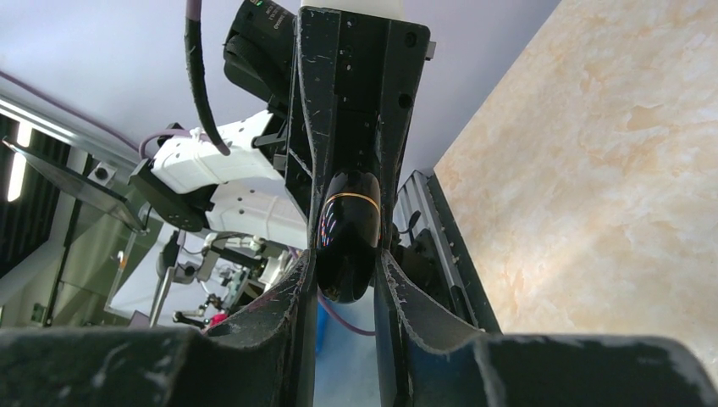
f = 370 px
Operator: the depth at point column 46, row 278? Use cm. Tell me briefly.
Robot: Maybe 405.0 cm.
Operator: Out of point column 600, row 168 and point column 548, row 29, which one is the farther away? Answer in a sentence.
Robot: Point column 548, row 29 is further.
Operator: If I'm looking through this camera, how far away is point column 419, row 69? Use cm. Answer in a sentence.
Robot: The camera is 18.9 cm from point column 419, row 69.
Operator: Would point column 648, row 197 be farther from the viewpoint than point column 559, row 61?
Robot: no
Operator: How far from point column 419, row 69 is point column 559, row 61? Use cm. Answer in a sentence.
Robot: They're about 43.8 cm apart.
